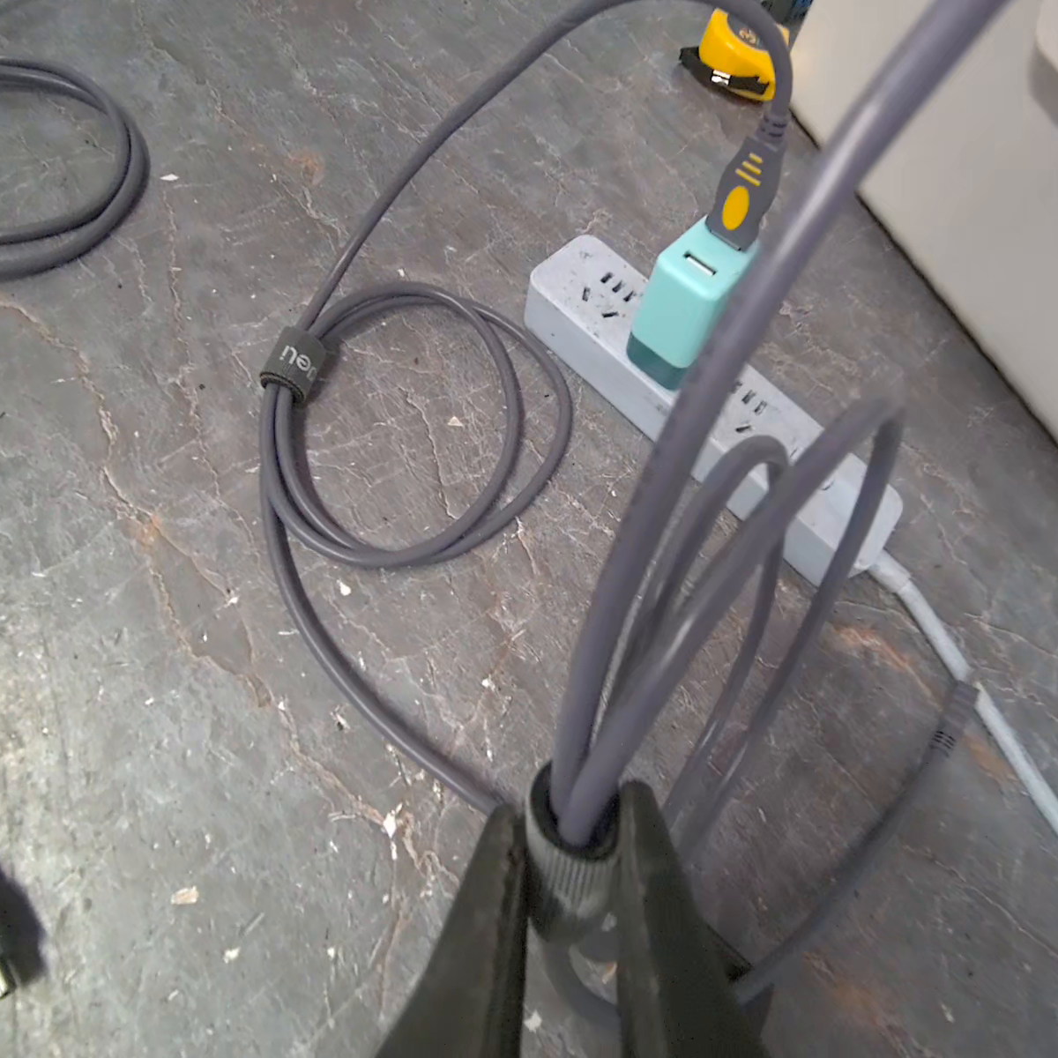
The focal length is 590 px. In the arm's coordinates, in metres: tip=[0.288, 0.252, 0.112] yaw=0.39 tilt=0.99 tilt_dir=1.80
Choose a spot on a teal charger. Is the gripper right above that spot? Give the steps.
Teal charger: at (685, 310)
Where the gripper would land: (483, 856)
Error right in the image ≈ 0.050 m
Error up in the image ≈ 0.156 m
Image right, in the arm's axes = (cos(yaw), sin(yaw)) = (cos(0.39), sin(0.39)) = (0.925, 0.380)
Image up, in the arm's axes = (-sin(yaw), cos(yaw)) = (-0.380, 0.925)
Move = error right × image right + error up × image up = 0.050 × (0.925, 0.380) + 0.156 × (-0.380, 0.925) = (-0.013, 0.163) m
Target = tip + move = (0.288, 0.252) + (-0.013, 0.163) = (0.275, 0.415) m
Distance to move = √((-0.013)² + 0.163²) = 0.164 m
Lined up (within 0.02 m)? 0.164 ≥ 0.02, so no
